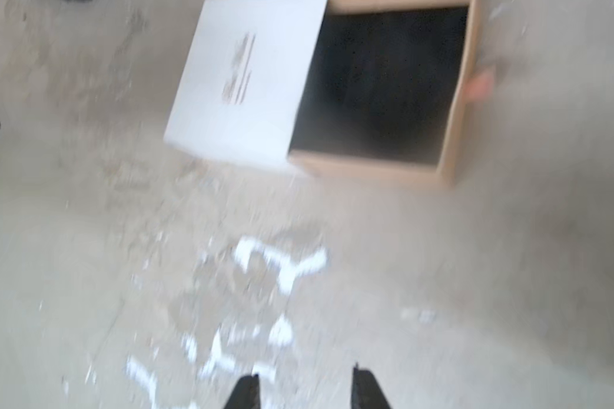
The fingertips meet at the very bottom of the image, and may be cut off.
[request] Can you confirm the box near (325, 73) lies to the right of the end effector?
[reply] yes
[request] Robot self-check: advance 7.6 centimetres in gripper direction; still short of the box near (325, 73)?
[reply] yes
